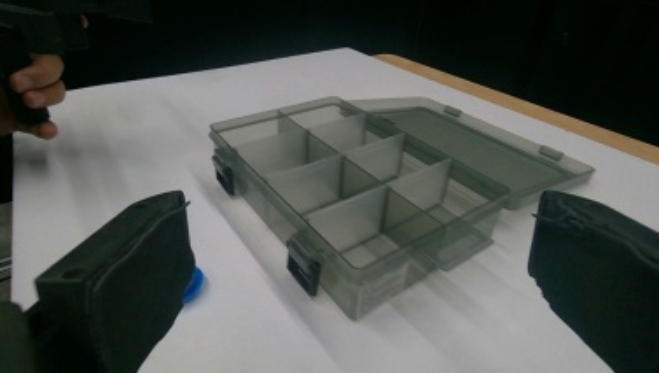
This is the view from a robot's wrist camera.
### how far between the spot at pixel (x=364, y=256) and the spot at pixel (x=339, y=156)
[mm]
About 74 millimeters.

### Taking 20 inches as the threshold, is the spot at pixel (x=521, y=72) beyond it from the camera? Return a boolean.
True

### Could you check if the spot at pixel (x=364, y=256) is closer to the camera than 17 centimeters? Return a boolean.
False

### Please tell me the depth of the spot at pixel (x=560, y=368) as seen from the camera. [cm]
It's about 19 centimeters away.

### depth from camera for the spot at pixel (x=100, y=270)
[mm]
Its depth is about 53 millimeters.

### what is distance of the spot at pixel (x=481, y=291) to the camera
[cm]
Its depth is about 23 centimeters.

